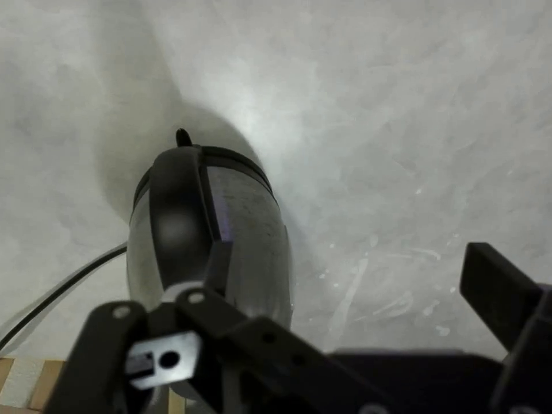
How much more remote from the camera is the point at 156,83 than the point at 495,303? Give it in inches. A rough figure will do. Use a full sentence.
The distance from the camera to the point at 156,83 exceeds that to the point at 495,303 by 10 inches.
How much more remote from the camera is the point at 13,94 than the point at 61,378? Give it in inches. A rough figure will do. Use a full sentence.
The distance from the camera to the point at 13,94 exceeds that to the point at 61,378 by 12 inches.
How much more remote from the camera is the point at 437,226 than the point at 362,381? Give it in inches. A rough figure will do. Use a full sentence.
The distance from the camera to the point at 437,226 exceeds that to the point at 362,381 by 19 inches.
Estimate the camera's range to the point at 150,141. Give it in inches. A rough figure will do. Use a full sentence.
In this image, the depth of the point at 150,141 is roughly 17 inches.
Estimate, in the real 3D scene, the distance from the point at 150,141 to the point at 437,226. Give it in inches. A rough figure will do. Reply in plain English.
Straight-line distance, the point at 150,141 to the point at 437,226: 15 inches.
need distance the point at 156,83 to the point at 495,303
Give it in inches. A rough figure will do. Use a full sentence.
The distance from the point at 156,83 to the point at 495,303 is 14 inches.
